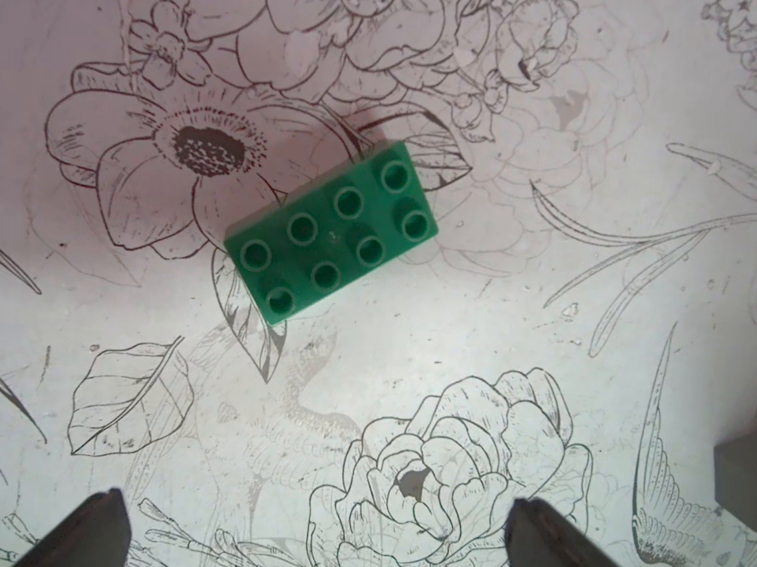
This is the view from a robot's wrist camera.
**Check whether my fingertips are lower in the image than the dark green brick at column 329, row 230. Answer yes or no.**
yes

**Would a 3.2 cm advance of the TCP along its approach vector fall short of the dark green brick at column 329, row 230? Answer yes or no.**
yes

